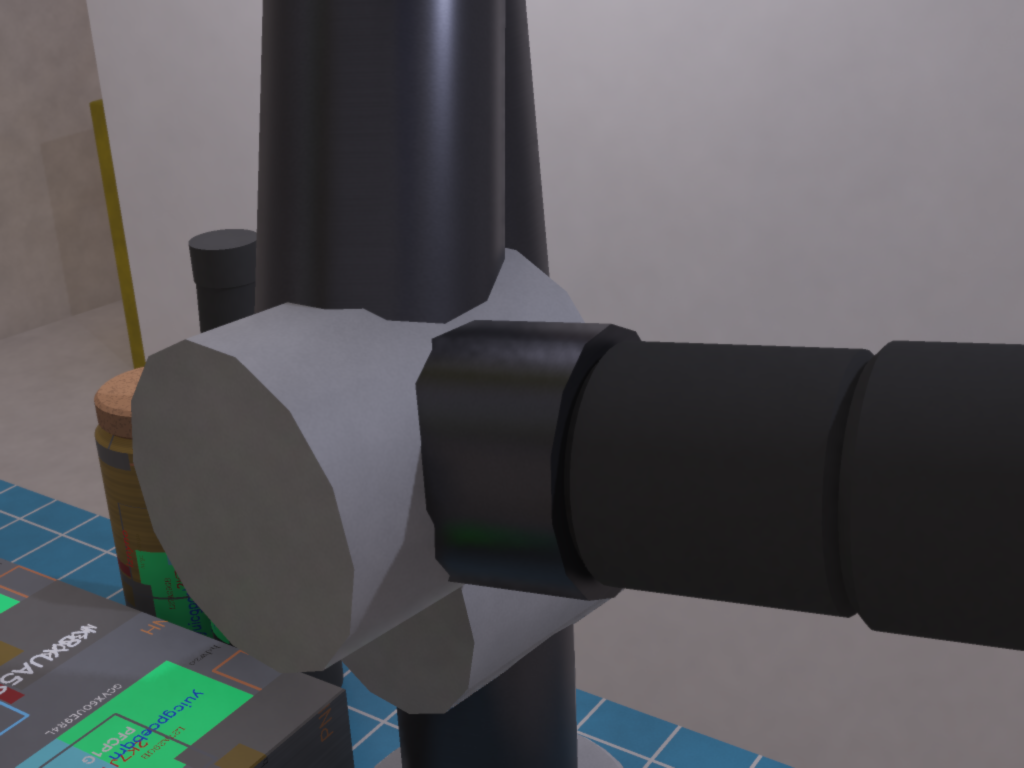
(1) I need the actual distance from the surface at (87, 389) to the surface at (418, 678), not the on-screen one.
A) 132.7 centimetres
B) 263.6 centimetres
C) 66.8 centimetres
Solution: B)
(2) I need the actual distance from the surface at (800, 426) to the surface at (382, 193), not the on-screen one.
A) 22.1 centimetres
B) 71.0 centimetres
C) 12.4 centimetres
D) 39.7 centimetres
Solution: C)
(3) I need the actual distance from the surface at (806, 594) to the surface at (52, 369), not the on-screen one.
A) 522.7 centimetres
B) 296.9 centimetres
Solution: B)
(4) Find the depth of the surface at (87, 389).
A) 192.7 centimetres
B) 674.2 centimetres
C) 444.1 centimetres
D) 292.6 centimetres
Solution: D)
(5) How far back from the lens is the surface at (382, 193)?
A) 169.4 centimetres
B) 99.0 centimetres
C) 33.8 centimetres
D) 57.8 centimetres
Solution: C)
(6) Is it the case that the surface at (418, 678) is closer to the camera than the surface at (800, 426)?
A) Yes
B) No
Solution: B)
(7) How far away does the surface at (53, 407) sit from the point where this was shot?
A) 1165.7 centimetres
B) 284.4 centimetres
C) 575.7 centimetres
D) 140.4 centimetres
Solution: B)
(8) how far away is the surface at (52, 369) from the camera in this shot
A) 304.1 centimetres
B) 136.4 centimetres
C) 203.7 centimetres
Solution: A)
